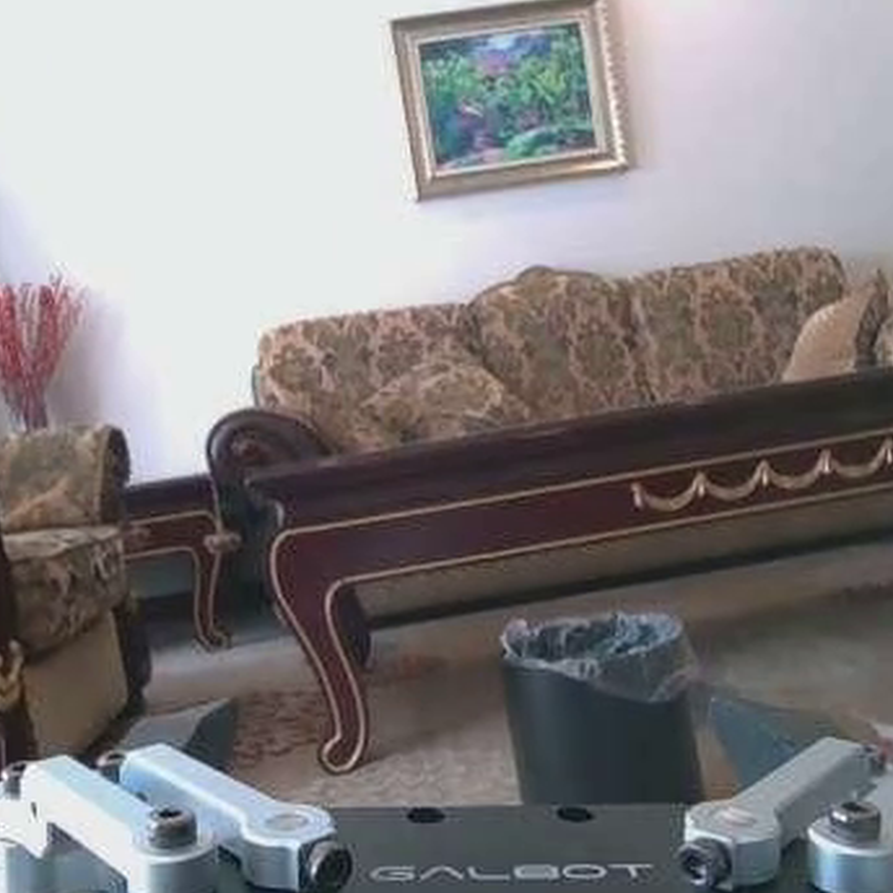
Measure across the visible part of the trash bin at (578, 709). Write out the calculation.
Actual size ≈ 20.5 cm
Edges: (506, 712), (690, 706)
Size in the image = √((690 - 506)² + (712 - 706)²) = 184 px
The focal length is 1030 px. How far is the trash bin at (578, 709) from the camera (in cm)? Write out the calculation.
Depth = focal length · actual size / size in the image = 1030 · 20.5 / 184 = 114.8 cm
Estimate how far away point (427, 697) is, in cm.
206.6
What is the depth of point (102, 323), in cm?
367.0
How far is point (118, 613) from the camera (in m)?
2.231
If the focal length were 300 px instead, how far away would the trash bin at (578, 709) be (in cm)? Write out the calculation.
Depth = focal length · actual size / size in the image = 300 · 20.5 / 184 = 33.4 cm
